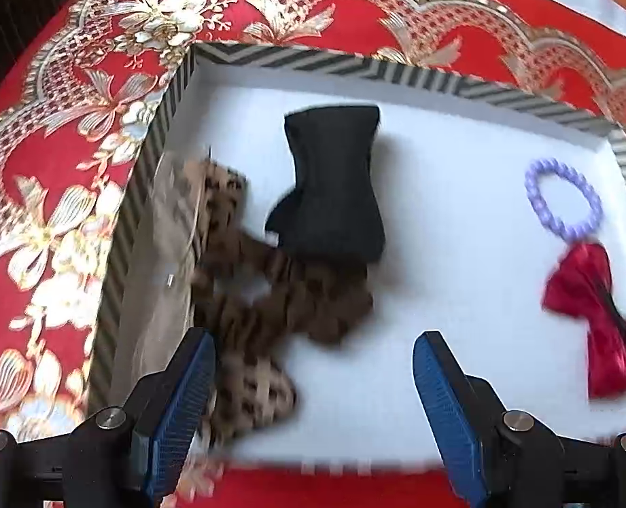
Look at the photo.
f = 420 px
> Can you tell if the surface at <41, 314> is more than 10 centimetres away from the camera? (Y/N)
Y.
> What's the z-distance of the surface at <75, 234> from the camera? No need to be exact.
20 centimetres.
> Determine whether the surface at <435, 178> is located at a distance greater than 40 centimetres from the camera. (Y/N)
N.
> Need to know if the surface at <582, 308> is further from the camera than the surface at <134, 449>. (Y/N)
Y.
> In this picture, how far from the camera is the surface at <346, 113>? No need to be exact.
21 centimetres.
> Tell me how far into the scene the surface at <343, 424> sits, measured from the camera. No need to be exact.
18 centimetres.
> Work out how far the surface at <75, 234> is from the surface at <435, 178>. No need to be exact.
21 centimetres.
